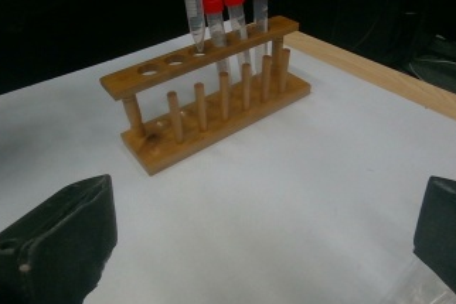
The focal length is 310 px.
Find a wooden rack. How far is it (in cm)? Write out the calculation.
Position in the image: (163, 139)
Edges: (131, 124), (288, 64)
Span in the image = sqrt((288 - 131)^2 + (124 - 64)^2) = 168 px
Physical span ≈ 19.5 cm
Distance = focal length * physical span / span in the image = 310 * 19.5 / 168 = 36.0 cm
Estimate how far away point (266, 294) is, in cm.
22.9
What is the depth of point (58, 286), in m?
0.062
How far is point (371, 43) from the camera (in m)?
1.443
